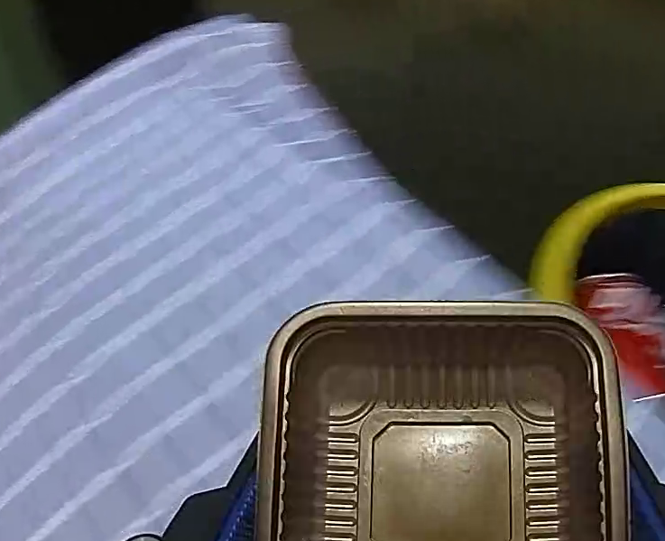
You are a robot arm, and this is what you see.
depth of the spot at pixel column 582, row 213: 348 millimeters
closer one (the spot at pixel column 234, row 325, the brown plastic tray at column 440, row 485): the brown plastic tray at column 440, row 485
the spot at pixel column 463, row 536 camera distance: 85 millimeters
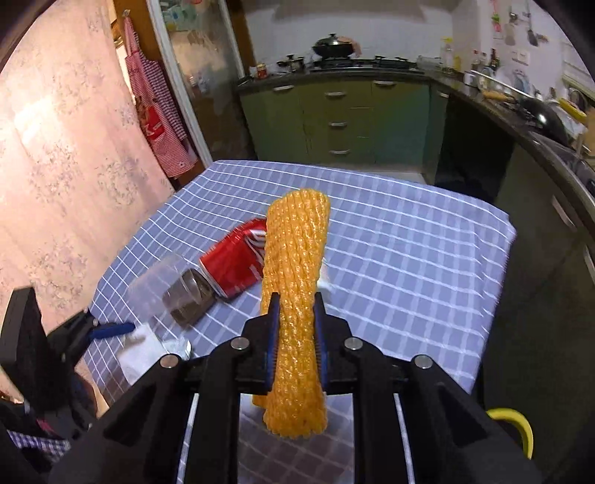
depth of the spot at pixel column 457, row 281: 250 millimeters
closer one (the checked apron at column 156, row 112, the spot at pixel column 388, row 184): the spot at pixel column 388, row 184
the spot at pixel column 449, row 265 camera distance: 268 millimeters
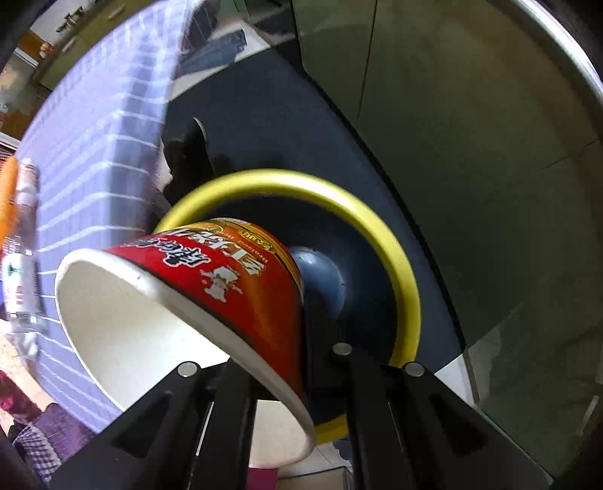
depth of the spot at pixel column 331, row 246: 199 millimeters
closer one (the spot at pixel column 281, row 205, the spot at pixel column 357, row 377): the spot at pixel column 357, row 377
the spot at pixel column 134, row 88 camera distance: 158 millimeters
